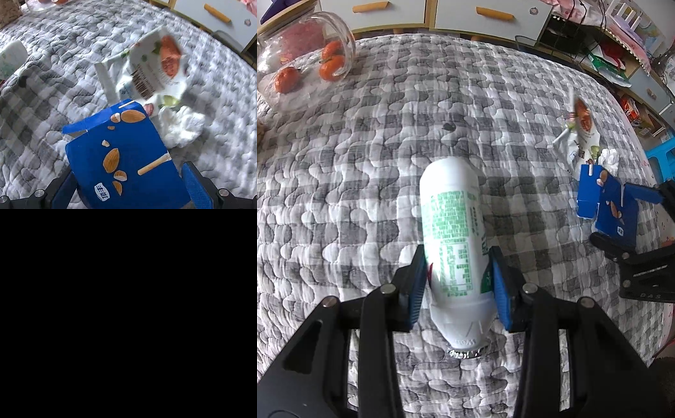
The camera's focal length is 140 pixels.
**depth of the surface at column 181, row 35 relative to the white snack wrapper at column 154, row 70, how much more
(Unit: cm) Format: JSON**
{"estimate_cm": 7.6}

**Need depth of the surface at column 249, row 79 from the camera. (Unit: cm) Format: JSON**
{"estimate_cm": 19.0}

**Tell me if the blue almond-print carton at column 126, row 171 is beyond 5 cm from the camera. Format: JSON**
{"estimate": true}

